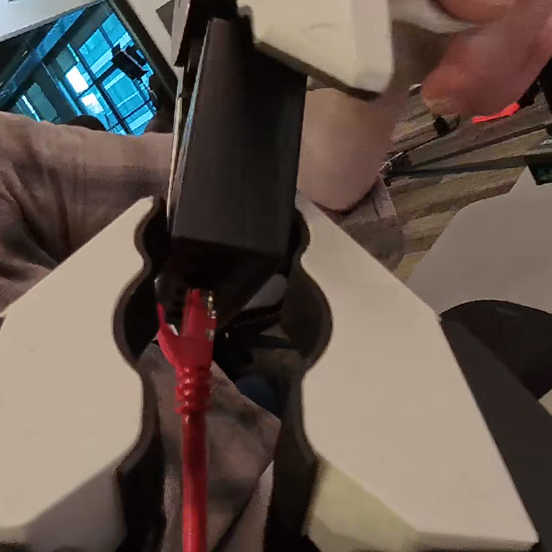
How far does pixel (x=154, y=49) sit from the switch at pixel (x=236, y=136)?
Around 74.7 cm

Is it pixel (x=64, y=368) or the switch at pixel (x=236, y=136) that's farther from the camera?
The switch at pixel (x=236, y=136)

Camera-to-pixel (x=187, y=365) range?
Around 13.4 cm

